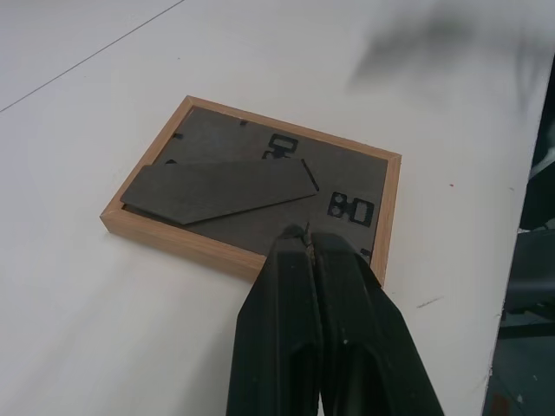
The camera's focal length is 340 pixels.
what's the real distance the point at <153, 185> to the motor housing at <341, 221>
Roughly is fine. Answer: I'd need a view that shows the motor housing, and this one doesn't.
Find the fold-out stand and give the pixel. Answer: <218, 188>
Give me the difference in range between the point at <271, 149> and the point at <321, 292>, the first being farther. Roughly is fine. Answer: approximately 13 cm
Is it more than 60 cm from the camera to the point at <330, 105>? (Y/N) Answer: N
